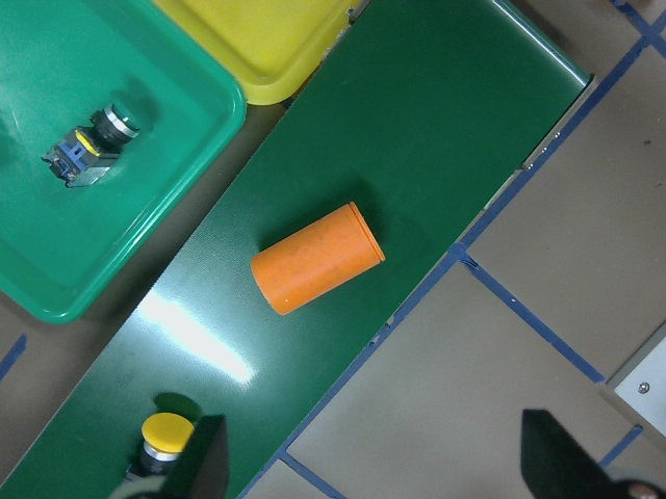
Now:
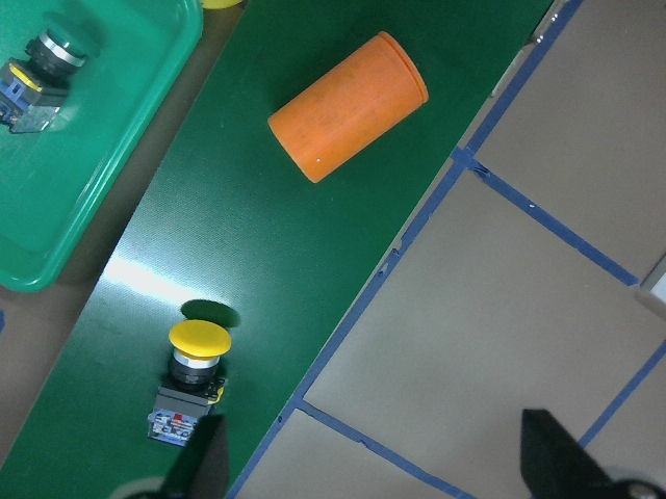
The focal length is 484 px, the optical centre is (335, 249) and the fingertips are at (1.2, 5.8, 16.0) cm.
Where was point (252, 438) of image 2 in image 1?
[237, 485]
